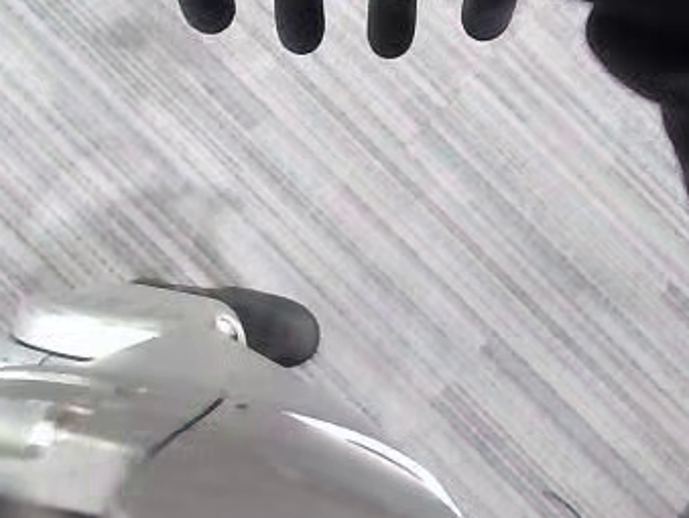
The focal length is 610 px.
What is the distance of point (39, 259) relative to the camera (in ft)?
1.826

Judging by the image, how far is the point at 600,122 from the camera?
0.630 metres

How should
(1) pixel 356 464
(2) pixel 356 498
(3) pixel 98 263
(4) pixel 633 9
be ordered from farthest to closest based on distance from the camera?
(3) pixel 98 263 > (1) pixel 356 464 > (2) pixel 356 498 > (4) pixel 633 9

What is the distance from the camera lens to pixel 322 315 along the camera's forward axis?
58.4cm

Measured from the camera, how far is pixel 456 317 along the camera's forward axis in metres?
0.598

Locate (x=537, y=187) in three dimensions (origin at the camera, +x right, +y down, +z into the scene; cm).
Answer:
(19.8, -7.3, 61.6)

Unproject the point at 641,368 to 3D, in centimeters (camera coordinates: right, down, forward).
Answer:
(29.4, 10.7, 61.5)

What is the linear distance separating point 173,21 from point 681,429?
63.8 centimetres

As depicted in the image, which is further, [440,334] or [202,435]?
[440,334]

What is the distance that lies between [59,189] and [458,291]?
381 millimetres

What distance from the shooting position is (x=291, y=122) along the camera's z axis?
0.592 m

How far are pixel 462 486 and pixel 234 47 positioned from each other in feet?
1.533

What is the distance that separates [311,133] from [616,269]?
337 millimetres

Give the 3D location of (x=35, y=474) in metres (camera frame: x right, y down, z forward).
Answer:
(-0.060, 0.042, 0.129)

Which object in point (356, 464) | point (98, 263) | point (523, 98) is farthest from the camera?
point (523, 98)

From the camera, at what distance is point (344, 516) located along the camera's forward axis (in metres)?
0.133

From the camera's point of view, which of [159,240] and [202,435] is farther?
[159,240]

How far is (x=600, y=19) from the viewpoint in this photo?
0.219ft

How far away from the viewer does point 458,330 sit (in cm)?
59.7

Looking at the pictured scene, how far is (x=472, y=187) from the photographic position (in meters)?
0.609

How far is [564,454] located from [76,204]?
1.668ft

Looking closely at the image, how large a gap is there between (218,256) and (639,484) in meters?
0.454

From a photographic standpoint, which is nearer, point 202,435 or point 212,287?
point 202,435
